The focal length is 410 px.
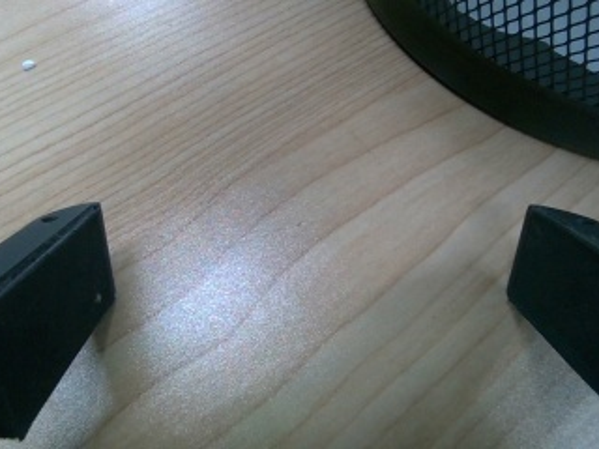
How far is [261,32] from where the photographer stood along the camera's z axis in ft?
0.504

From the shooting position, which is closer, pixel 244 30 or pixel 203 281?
pixel 203 281

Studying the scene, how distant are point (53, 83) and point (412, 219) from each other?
132mm

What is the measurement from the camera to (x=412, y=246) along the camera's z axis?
122 mm

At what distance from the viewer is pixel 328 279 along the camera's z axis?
0.382 ft

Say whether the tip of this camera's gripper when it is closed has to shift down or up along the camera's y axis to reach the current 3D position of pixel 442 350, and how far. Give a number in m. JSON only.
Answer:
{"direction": "down", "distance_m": 0.032}

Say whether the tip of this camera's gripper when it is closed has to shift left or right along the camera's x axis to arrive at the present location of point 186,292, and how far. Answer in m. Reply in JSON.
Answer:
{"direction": "left", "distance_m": 0.038}

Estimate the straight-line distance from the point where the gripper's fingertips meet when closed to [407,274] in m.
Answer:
0.029

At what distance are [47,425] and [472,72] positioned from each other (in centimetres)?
16.3

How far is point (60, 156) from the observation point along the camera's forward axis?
12.8 cm

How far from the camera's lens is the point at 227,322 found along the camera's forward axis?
0.110 m

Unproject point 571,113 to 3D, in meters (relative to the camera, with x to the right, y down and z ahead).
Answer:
(0.085, -0.035, 0.130)

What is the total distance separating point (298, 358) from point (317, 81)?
0.095 m

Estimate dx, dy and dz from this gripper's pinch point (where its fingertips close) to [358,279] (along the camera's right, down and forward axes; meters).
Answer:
(0.011, 0.014, 0.005)

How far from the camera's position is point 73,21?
0.152 metres

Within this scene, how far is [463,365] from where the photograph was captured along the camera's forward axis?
0.109 metres

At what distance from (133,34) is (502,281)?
0.502 ft

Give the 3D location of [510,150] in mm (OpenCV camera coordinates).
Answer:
(70, -25, 137)

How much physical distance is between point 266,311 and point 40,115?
0.102 m

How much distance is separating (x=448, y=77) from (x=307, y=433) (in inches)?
4.87

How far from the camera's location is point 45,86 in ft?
0.456

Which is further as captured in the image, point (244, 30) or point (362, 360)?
point (244, 30)

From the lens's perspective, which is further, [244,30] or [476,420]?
[244,30]

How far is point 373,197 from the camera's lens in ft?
0.419

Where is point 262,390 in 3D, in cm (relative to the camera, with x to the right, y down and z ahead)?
(-0.9, 4.3, 10.4)
